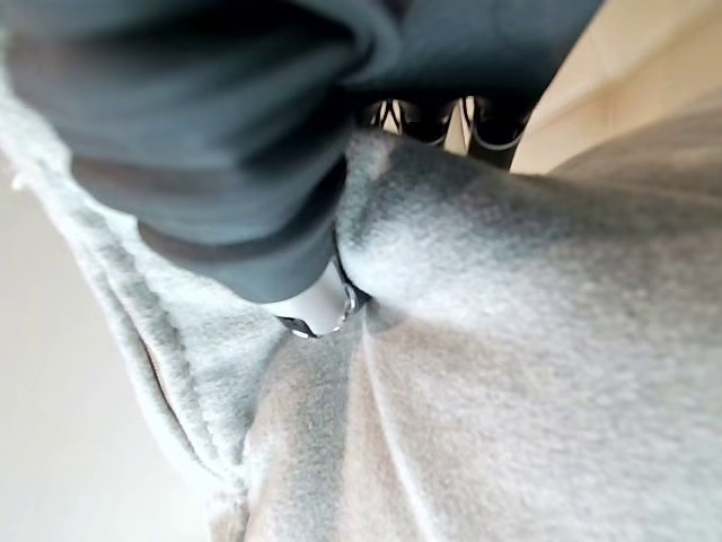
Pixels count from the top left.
measured depth of the spot at pixel (659, 475) ... 58 millimetres
distance camera to the spot at pixel (633, 298) ... 64 millimetres
how much farther the spot at pixel (528, 457) is than the spot at pixel (232, 146) ... 20 millimetres
the spot at pixel (232, 146) → the spot at pixel (633, 298) length ... 72 millimetres
distance from camera to the spot at pixel (44, 184) ... 84 millimetres
the spot at pixel (205, 304) depth ... 92 millimetres
